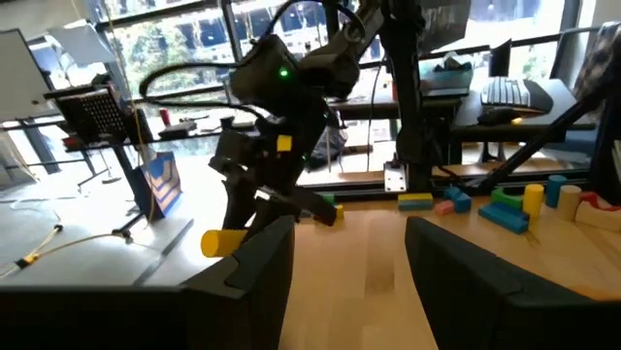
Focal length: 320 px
Between the surface at (x=359, y=108) and the surface at (x=521, y=53), the nearer to the camera turns out to be the surface at (x=359, y=108).
Taking depth into account, the surface at (x=60, y=105) and the surface at (x=108, y=19) are 1.73m apart.
The surface at (x=60, y=105) appears at a camera distance of 2.17m.
distance from the surface at (x=92, y=161) to the surface at (x=504, y=94) is roughly 4.34m
